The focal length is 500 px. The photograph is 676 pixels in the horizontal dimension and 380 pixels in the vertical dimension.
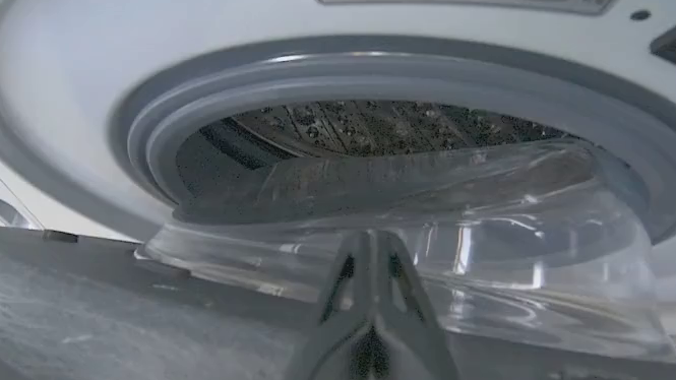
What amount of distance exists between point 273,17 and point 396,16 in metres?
0.039

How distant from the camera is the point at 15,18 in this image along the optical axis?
17.4cm

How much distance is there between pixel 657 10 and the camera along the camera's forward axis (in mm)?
134

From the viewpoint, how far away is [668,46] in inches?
5.76

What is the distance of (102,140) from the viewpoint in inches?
10.43

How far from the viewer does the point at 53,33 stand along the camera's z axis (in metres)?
0.182

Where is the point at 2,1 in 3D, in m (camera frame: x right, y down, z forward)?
(-0.098, -0.055, 0.152)

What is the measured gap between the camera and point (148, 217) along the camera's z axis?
382 mm

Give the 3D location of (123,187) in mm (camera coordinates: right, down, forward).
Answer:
(-137, -2, 327)

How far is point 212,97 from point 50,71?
0.067m

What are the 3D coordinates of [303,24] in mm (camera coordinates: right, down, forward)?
(-11, -52, 161)

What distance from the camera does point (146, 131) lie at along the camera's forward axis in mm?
238

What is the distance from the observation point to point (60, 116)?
24.5 cm

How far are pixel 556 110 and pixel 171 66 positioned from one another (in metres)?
0.143

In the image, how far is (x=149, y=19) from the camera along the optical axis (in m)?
0.168

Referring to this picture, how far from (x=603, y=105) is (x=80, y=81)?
8.10 inches

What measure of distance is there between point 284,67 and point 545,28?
0.087 metres
